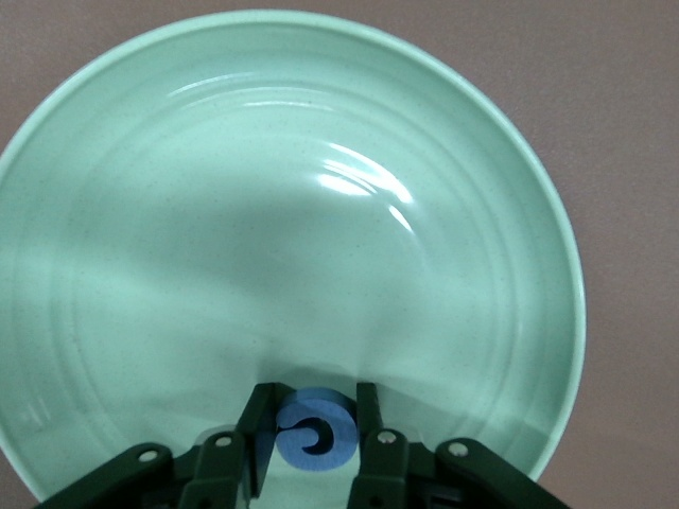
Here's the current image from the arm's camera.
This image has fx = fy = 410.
Estimate how far from the lens the point at [445, 188] is. A rough figure will do. Don't use digits.
Six inches.
Estimate the distance that separates the point at [471, 401] and the point at [332, 378]. A rough figure will do. Don't use digits.
Two inches.
Report the depth value at the point at [459, 140]. A rough figure will do. Don't use digits.
Five inches.
Work out how far the point at [428, 22] is from the camera's viewpoint. A rough figure will do. Don't use digits.
Five inches.
Estimate the distance from the camera to the point at [646, 257]. A rough figure will do. Don't use digits.
Six inches.
Tell me the distance between the point at [445, 188] and the point at [646, 257]. A rough figure will do. Don't use digits.
Three inches.
